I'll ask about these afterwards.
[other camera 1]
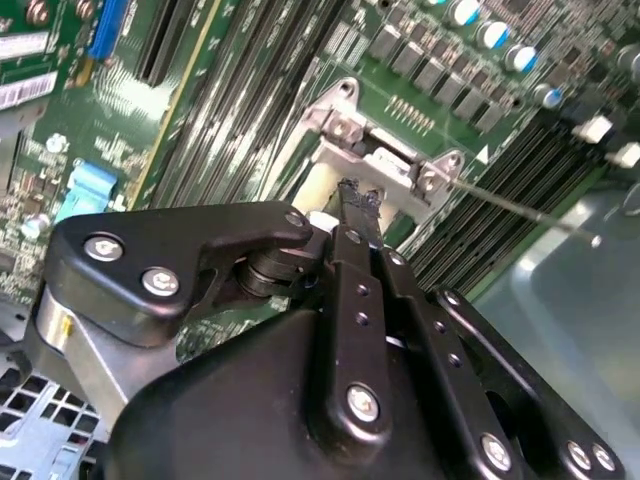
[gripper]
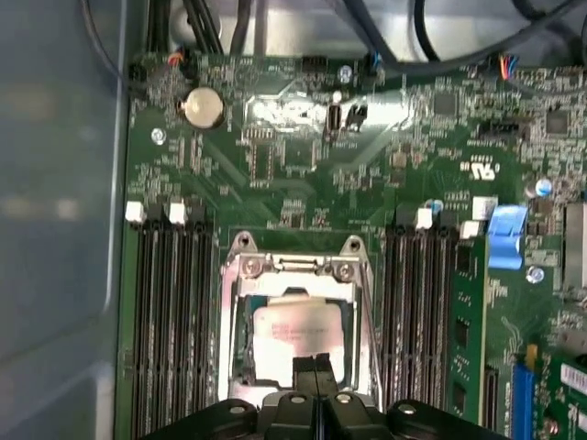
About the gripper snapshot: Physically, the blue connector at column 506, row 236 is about 3.1 cm in length.
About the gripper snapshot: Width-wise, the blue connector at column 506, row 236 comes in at 1.7 cm.
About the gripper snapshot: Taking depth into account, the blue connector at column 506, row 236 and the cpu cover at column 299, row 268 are 10.5 cm apart.
